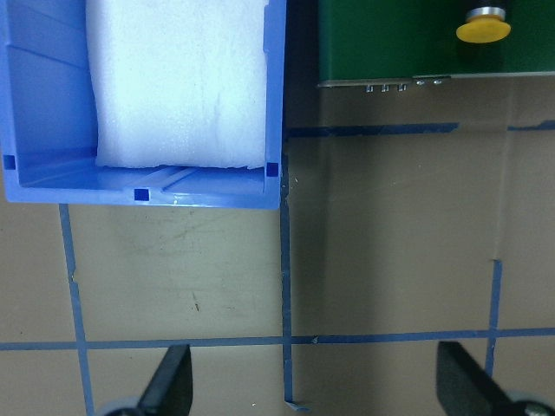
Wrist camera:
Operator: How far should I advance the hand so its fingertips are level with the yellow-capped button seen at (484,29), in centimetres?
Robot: 17.8 centimetres
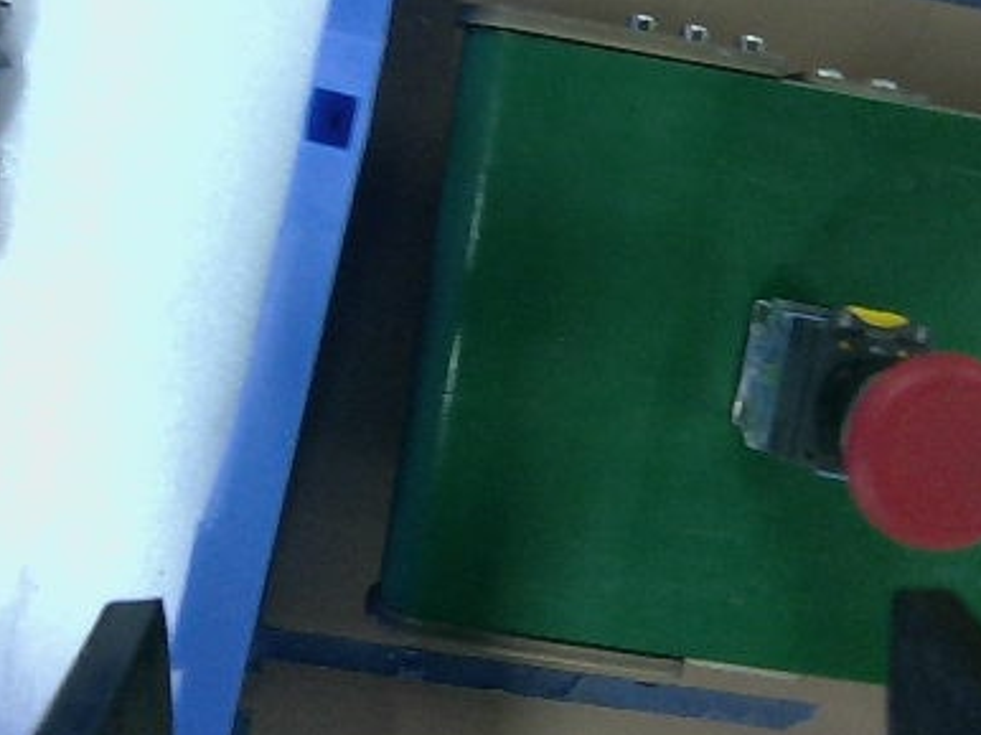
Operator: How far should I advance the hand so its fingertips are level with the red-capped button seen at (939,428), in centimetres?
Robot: 7.8 centimetres
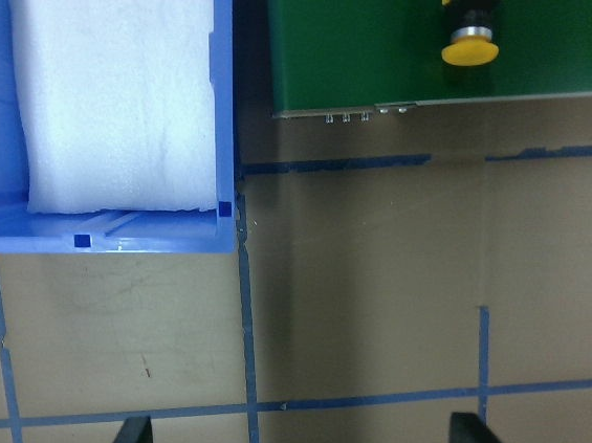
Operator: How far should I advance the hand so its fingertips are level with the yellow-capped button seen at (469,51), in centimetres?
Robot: 21.9 centimetres
